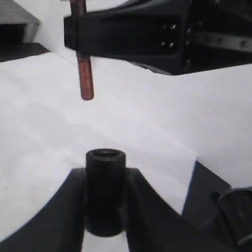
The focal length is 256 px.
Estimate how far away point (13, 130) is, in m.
0.533
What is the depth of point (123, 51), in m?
0.173
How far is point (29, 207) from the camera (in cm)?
42.4
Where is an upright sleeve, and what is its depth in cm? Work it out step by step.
Position in the image: (105, 195)
Opposite edges: (105, 237), (106, 149)
Size in the image = √((106 − 105)² + (237 − 149)²) = 88 px
Real size ≈ 3.6 cm
Distance = focal length × real size ÷ size in the image = 256 × 3.6 ÷ 88 = 10.5 cm
